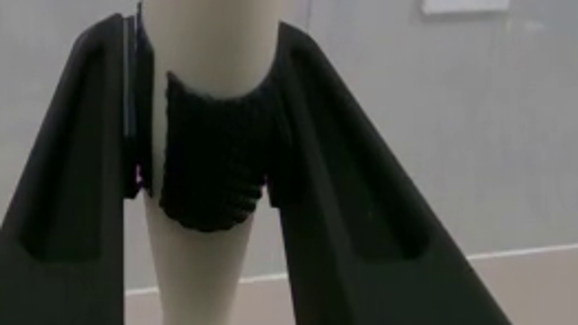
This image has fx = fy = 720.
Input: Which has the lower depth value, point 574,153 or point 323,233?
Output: Point 323,233
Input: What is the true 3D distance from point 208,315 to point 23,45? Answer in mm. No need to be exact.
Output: Approx. 507 millimeters
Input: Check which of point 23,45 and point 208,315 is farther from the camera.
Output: Point 23,45
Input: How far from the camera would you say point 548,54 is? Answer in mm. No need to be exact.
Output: Approx. 762 millimeters
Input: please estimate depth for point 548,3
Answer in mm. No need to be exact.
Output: Approx. 737 millimeters
